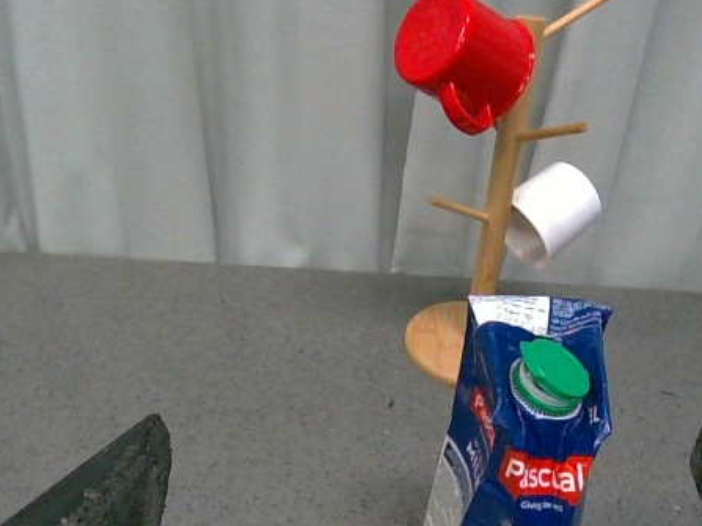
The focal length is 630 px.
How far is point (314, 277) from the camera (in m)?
0.698
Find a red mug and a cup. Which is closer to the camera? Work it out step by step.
Red mug: at (465, 55), depth ≈ 38.9 cm
Cup: at (555, 204), depth ≈ 51.0 cm
Comparison: 38.9 < 51.0
Closer to the camera: red mug
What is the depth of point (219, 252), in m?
0.717
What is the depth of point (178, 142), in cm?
63.5
